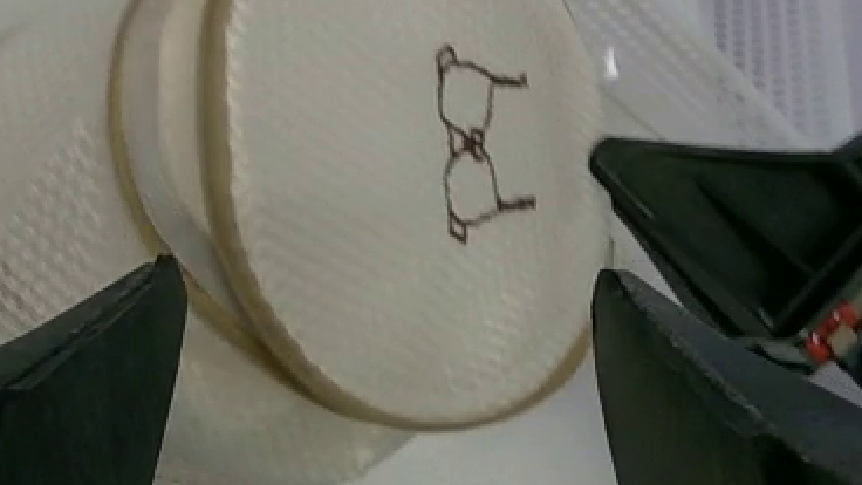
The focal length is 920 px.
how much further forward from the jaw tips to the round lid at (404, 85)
9.3 centimetres
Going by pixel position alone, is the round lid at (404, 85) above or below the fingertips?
above
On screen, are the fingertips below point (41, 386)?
no
